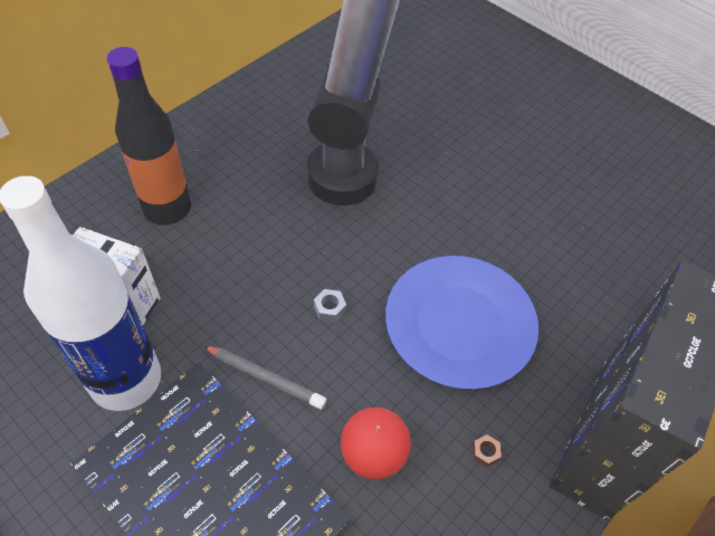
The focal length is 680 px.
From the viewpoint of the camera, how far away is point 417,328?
770mm

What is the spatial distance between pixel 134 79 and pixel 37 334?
30.1cm

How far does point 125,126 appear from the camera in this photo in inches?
28.39

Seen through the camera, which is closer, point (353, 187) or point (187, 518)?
point (187, 518)

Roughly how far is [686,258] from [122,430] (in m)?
0.687

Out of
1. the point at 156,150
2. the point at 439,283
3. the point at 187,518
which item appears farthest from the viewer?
the point at 439,283

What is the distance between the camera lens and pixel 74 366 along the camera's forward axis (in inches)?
24.89

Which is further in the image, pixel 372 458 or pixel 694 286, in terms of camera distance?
pixel 372 458

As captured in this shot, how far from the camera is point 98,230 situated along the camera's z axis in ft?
2.745

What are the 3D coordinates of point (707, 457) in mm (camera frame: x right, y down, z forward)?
(825, 446, 1608)

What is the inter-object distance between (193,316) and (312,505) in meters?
0.257

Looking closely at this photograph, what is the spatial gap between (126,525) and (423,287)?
15.69 inches

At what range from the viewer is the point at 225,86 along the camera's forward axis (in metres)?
0.992

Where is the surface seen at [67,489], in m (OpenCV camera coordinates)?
(-0.280, 0.214, 0.660)

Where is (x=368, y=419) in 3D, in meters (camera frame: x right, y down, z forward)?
(0.010, 0.144, 0.649)

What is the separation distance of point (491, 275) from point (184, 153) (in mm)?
435

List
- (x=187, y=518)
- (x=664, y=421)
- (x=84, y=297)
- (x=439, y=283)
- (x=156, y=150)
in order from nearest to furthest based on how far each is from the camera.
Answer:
(x=664, y=421) < (x=84, y=297) < (x=187, y=518) < (x=156, y=150) < (x=439, y=283)

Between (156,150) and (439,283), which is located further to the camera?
(439,283)

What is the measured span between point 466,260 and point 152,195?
379 millimetres

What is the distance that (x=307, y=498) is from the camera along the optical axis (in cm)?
64.5

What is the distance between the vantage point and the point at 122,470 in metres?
0.653

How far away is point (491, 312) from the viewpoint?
0.788m

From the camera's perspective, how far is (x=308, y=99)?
0.983m
